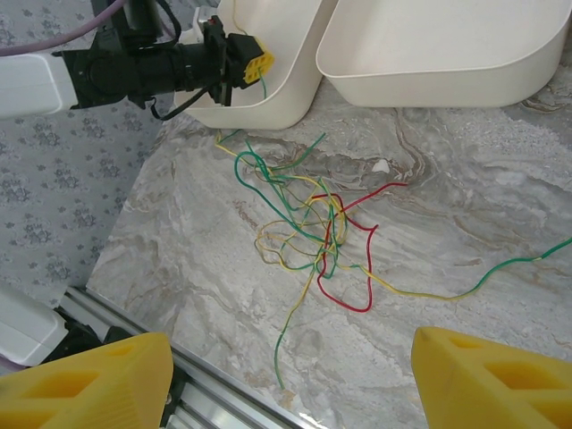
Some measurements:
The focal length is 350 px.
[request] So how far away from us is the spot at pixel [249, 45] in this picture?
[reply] About 0.477 m
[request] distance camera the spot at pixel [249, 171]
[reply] About 0.540 m
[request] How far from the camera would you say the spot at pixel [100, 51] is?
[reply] About 0.368 m
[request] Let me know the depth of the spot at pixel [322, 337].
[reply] About 0.375 m
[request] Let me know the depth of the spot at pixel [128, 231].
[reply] About 0.664 m
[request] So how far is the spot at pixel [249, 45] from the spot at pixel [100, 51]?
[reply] About 0.193 m
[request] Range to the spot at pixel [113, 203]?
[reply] About 0.761 m
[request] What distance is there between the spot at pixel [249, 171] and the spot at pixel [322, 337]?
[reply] About 0.276 m
